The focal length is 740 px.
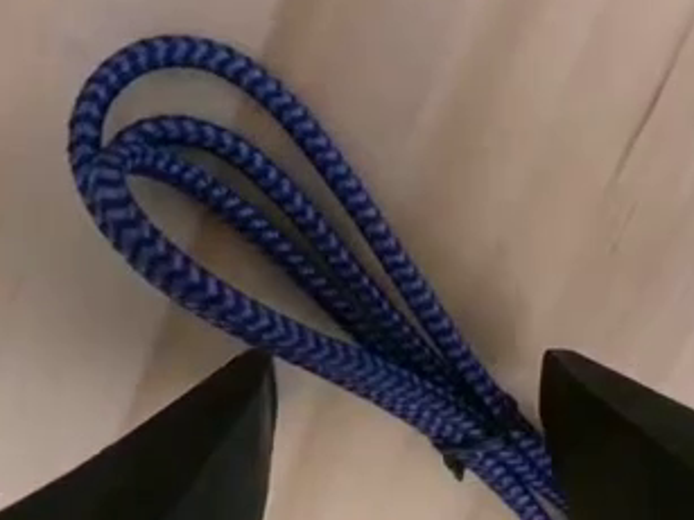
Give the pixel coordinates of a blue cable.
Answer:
(285, 270)

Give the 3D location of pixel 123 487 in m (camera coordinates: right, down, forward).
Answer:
(-0.020, 0.020, 0.064)

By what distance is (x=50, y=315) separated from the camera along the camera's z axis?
0.100 meters

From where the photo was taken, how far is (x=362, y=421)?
0.116 metres

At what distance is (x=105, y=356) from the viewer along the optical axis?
10.3 centimetres

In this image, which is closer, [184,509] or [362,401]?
[184,509]

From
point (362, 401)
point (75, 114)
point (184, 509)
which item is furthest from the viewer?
point (362, 401)

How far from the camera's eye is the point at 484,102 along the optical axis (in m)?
0.102

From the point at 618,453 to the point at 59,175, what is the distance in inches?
2.99

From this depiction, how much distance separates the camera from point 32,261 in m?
0.096

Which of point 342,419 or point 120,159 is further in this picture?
point 342,419

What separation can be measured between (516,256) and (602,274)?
0.016 m

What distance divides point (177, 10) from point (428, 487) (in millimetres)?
85

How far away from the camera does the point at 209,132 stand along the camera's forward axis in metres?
0.090

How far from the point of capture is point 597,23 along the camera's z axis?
3.98 inches

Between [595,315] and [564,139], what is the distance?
3.1cm

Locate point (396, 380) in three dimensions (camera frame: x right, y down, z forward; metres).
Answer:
(0.007, 0.016, 0.100)

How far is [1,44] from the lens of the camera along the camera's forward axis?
0.088 meters
